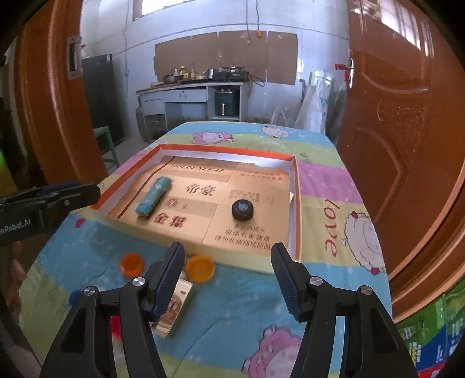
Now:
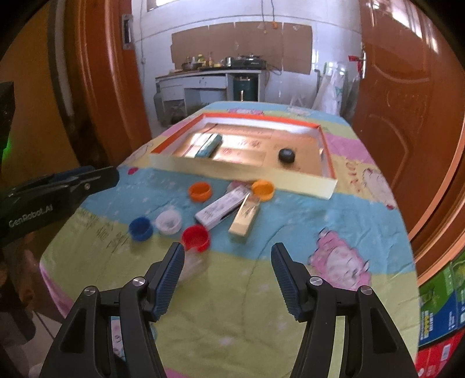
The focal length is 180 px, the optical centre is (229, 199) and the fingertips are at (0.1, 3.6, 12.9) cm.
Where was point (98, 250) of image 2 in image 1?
[50, 314]
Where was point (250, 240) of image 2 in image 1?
[177, 336]
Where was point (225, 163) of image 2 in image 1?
[163, 230]
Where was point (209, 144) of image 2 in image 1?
[154, 194]
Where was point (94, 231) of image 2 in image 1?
[46, 292]
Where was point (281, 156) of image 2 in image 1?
[235, 211]
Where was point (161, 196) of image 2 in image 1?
[98, 264]
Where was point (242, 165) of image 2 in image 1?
[181, 233]
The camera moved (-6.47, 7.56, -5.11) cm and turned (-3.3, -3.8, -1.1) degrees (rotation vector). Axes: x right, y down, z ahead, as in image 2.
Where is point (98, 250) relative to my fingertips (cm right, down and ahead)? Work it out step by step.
Match in image 1: (50, 314)
Lens distortion: too large to triangulate
Depth by eye ~ 17.8 cm
Right of the camera ~ -16.6 cm
Down from the camera ~ 6.5 cm
From the fingertips = (right, down, depth) - fingertips = (-16.6, 6.5, 17.8) - (0.1, 3.6, 12.9) = (-16.7, 2.9, 4.9) cm
Between the fingers? no
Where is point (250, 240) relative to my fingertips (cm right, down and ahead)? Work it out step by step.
Match in image 1: (177, 336)
Lens distortion: too large to triangulate
Depth by eye ~ 18.9 cm
Right of the camera = (x - centre x) * depth / focal length = (250 - 229) * 18.9 / 180 = 2.2 cm
Down from the camera = (y - centre y) * depth / focal length = (240 - 199) * 18.9 / 180 = 4.3 cm
From the fingertips = (right, down, depth) - fingertips = (2.2, 4.3, 18.9) - (0.1, 3.6, 12.9) = (2.1, 0.7, 6.0) cm
Between the fingers? no
